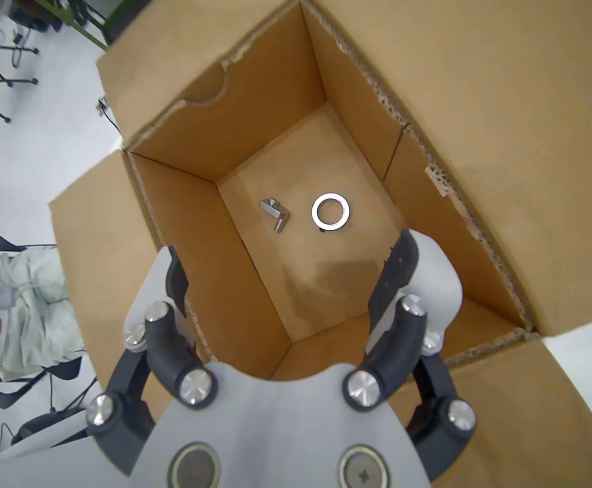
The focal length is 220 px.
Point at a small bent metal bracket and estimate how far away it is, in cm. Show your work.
Position in the image: (277, 213)
Edges: (267, 198), (284, 226)
Size in pixels = √((284 − 267)² + (226 − 198)²) = 33 px
Actual size ≈ 4.7 cm
Distance from the camera = focal length × actual size / size in pixels = 220 × 4.7 / 33 = 31.3 cm
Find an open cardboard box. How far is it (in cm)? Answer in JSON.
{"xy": [463, 91], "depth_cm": 12.0}
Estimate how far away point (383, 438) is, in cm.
4.8
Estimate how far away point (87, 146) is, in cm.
138.8
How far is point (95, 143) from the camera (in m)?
1.367
